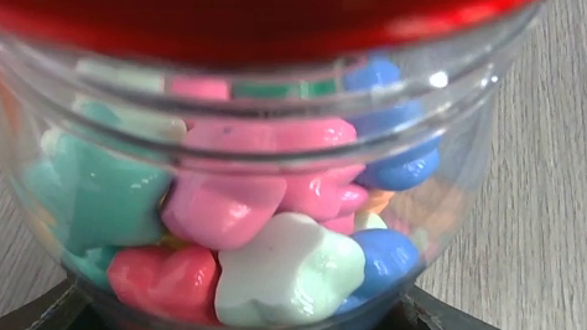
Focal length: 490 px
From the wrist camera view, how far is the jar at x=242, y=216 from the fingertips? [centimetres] 7.9 cm
